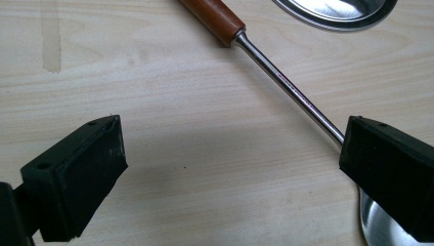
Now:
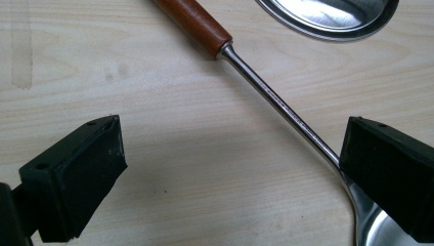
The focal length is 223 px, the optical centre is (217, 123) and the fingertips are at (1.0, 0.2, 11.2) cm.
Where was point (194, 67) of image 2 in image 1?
[209, 53]
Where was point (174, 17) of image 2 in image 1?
[191, 7]
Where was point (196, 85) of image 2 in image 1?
[211, 70]
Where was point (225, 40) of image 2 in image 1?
[239, 28]
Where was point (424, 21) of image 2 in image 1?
[423, 12]
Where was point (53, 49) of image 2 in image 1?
[79, 36]
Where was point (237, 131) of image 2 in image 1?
[250, 113]
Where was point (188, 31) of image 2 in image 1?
[204, 19]
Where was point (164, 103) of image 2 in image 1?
[181, 86]
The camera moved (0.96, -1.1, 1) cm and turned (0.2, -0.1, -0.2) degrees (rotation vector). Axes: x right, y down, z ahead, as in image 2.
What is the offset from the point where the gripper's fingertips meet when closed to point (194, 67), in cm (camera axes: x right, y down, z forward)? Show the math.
Same point in image 1: (209, 53)
Lens distortion: small
Corrected for the turn = (209, 53) rotated by (-0.2, 0.1, 0.2) degrees = (210, 54)
Disparity in x = 210 - 194 = 16 px
Pixels from centre = 210 - 217 = -7 px
Depth = (focal length * move right - pixels from centre * move ahead) / disparity = (223 * 0.96 - (-7) * 1) / 16 = (214.08 - (-7)) / 16 = 221.08 / 16 = 13.8 cm
Right of the camera = (x - centre x) * depth / focal length = (194 - 217) * 13.8 / 223 = -1.4 cm
Down from the camera = (y - centre y) * depth / focal length = (67 - 123) * 13.8 / 223 = -3.5 cm
From the fingertips = (right, down, depth) - fingertips = (-1.4, -3.5, 13.8) - (1.0, 0.2, 11.2) = (-2.4, -3.7, 2.6) cm
If I closed now, would that point be between the fingertips? no
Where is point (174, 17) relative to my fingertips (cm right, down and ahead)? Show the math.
Same point in image 1: (191, 7)
Lens distortion: small
Corrected for the turn = (191, 7) rotated by (-0.2, 0.1, 0.2) degrees = (192, 8)
Disparity in x = 192 - 174 = 18 px
Pixels from centre = 192 - 217 = -25 px
Depth = (focal length * move right - pixels from centre * move ahead) / disparity = (223 * 0.96 - (-25) * 1) / 18 = (214.08 - (-25)) / 18 = 239.08 / 18 = 13.3 cm
Right of the camera = (x - centre x) * depth / focal length = (174 - 217) * 13.3 / 223 = -2.6 cm
Down from the camera = (y - centre y) * depth / focal length = (17 - 123) * 13.3 / 223 = -6.3 cm
From the fingertips = (right, down, depth) - fingertips = (-2.6, -6.3, 13.3) - (1.0, 0.2, 11.2) = (-3.6, -6.5, 2.1) cm
If I closed now, would that point be between the fingertips? no
